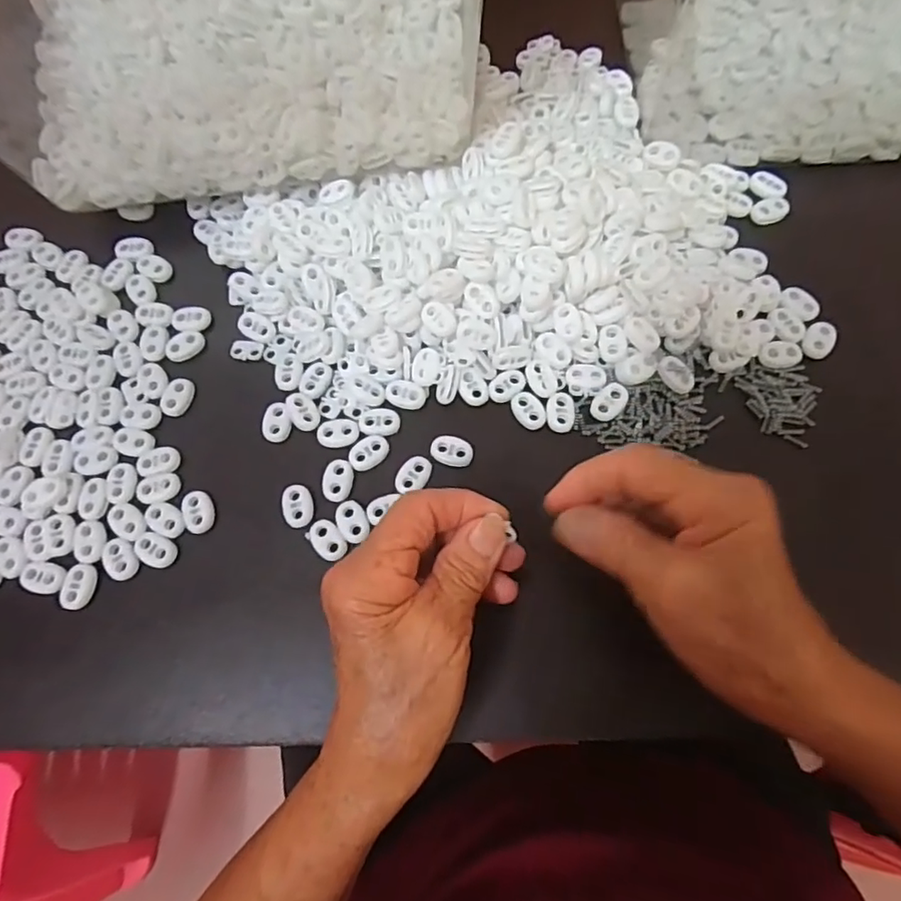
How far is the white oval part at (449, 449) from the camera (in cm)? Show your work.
Edges: (429, 451), (473, 451)
True span ≈ 2.4 cm
Apparent span = 473 - 429 = 44 px
Focal length ≈ 560 px
Distance = focal length × true span / apparent span = 560 × 2.4 / 44 = 30.5 cm
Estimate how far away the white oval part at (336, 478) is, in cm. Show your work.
Edges: (338, 459), (338, 503)
True span ≈ 2.3 cm
Apparent span = 503 - 459 = 44 px
Distance = focal length × true span / apparent span = 560 × 2.3 / 44 = 29.3 cm
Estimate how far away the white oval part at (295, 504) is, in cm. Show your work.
Edges: (297, 484), (297, 529)
True span ≈ 2.4 cm
Apparent span = 529 - 484 = 45 px
Distance = focal length × true span / apparent span = 560 × 2.4 / 45 = 29.9 cm
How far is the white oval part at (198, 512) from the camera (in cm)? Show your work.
Edges: (198, 490), (198, 534)
True span ≈ 2.3 cm
Apparent span = 534 - 490 = 44 px
Distance = focal length × true span / apparent span = 560 × 2.3 / 44 = 29.3 cm
